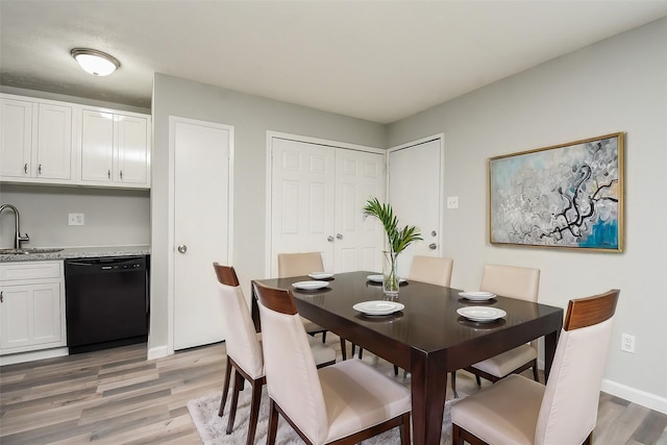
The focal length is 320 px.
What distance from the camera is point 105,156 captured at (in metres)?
3.05

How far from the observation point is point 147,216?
11.9ft

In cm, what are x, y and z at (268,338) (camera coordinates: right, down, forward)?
(-26, 46, 129)

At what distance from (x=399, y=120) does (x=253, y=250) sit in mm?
2402

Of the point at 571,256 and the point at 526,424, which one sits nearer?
the point at 526,424

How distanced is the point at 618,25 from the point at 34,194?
497 cm

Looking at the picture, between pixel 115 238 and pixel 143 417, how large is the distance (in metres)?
2.22

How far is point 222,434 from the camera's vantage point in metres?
1.73

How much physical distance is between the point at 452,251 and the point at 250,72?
2.59m

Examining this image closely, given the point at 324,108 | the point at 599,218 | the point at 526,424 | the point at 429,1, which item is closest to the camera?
the point at 526,424

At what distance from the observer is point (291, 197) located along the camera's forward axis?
353cm

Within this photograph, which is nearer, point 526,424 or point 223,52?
point 526,424

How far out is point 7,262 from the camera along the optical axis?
8.48ft

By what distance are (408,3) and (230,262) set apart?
255 centimetres

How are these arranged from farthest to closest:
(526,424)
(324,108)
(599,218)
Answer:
(324,108)
(599,218)
(526,424)

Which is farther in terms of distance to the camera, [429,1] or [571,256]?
[571,256]

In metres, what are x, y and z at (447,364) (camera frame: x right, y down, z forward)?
(0.39, 0.49, 1.11)

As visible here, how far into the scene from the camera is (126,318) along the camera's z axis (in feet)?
9.82

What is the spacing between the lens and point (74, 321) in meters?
2.79

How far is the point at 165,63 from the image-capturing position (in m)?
2.64

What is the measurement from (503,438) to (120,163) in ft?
11.7

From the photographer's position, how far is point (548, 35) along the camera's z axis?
2.21 meters

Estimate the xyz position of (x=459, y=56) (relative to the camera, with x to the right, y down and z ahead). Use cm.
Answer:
(98, -130, 252)
